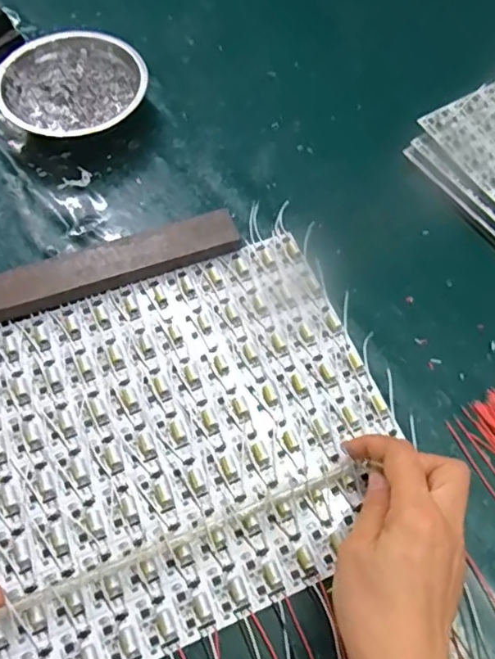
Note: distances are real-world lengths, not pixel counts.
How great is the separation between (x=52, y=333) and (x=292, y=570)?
23.4cm

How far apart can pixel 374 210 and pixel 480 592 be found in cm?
29.0

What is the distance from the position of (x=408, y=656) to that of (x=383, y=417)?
0.523 feet

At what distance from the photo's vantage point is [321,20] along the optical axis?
59.4 centimetres

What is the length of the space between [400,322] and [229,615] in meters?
0.233

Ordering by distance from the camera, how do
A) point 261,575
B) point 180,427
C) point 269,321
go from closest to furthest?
1. point 261,575
2. point 180,427
3. point 269,321

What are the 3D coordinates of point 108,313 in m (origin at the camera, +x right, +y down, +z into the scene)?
(-0.104, -0.012, 0.423)

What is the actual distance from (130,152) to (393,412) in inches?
12.55

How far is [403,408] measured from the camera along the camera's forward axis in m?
0.391

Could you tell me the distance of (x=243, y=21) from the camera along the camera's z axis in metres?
0.591

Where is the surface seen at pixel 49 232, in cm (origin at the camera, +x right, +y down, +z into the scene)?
(-16.1, -7.9, 45.9)

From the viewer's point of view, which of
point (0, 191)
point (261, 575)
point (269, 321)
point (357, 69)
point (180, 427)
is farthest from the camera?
point (357, 69)

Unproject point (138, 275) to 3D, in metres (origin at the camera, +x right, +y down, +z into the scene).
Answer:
(-0.084, -0.041, 0.431)

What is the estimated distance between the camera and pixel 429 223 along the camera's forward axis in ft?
1.527

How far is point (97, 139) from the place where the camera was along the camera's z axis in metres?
0.501

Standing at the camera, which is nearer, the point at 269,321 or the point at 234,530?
the point at 234,530

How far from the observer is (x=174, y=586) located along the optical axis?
34.2 cm

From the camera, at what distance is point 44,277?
0.422 m

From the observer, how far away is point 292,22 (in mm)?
590

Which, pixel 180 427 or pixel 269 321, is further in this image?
pixel 269 321

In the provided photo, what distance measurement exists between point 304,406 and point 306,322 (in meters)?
0.065

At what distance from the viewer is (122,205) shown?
47.6cm
